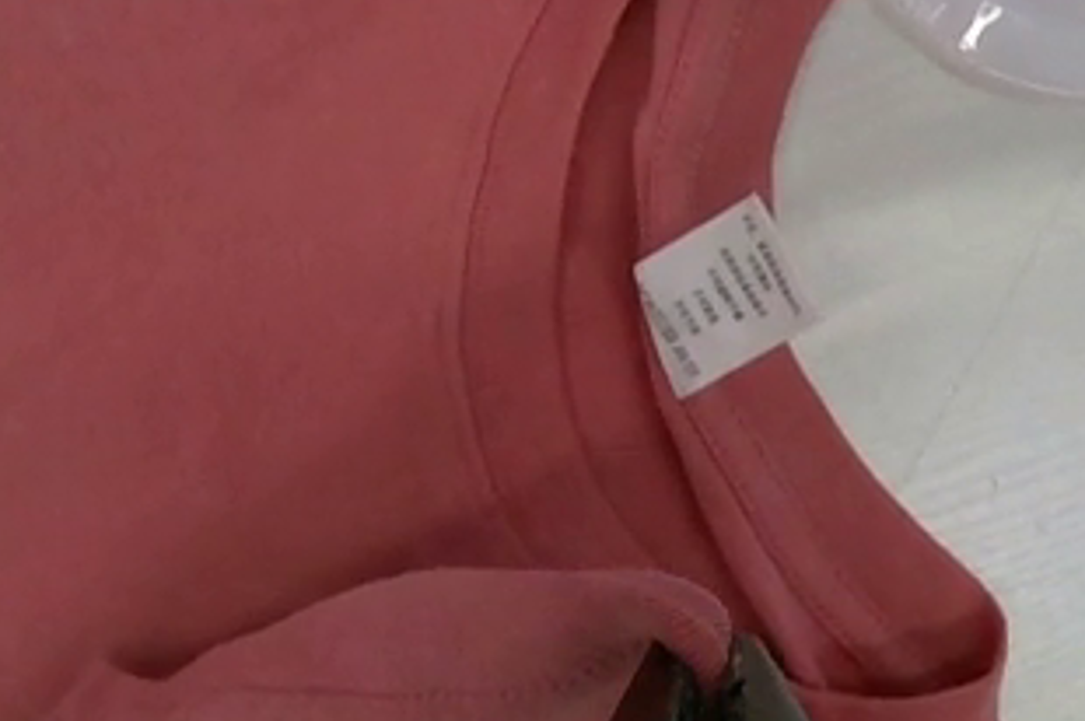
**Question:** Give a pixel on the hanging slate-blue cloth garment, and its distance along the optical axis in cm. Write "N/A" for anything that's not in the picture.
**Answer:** N/A

**Question:** Quick check: width of the small white tag? Write "N/A" for anything that's not in the picture.
**Answer:** Approximately 3.0 centimetres.

